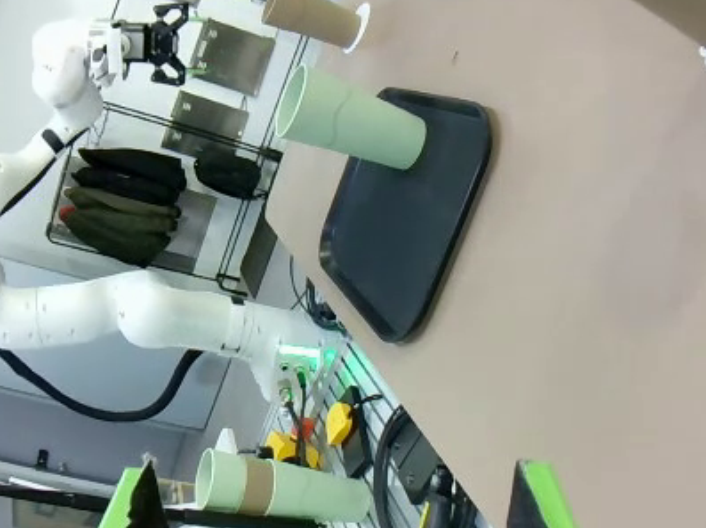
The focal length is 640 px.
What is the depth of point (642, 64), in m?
0.419
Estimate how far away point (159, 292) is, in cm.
105.8
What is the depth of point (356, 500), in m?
0.925
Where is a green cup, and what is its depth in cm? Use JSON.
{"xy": [326, 112], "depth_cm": 66.7}
